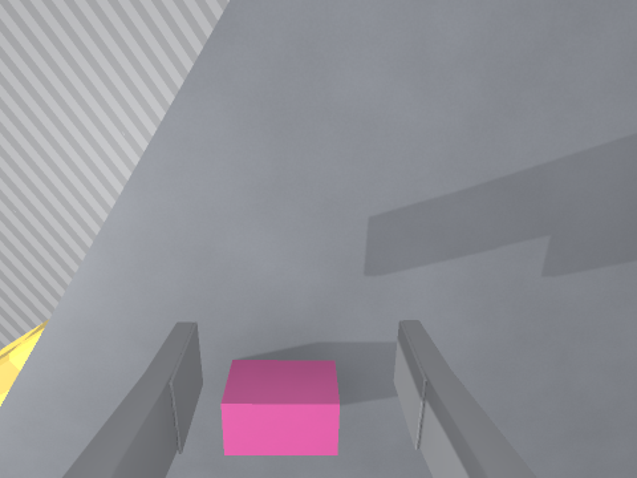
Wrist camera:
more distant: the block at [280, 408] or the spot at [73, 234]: spot at [73, 234]
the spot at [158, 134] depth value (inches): 5.9
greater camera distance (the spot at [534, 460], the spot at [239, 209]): spot at [534, 460]
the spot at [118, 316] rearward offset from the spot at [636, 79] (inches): 1.0
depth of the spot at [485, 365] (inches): 7.4
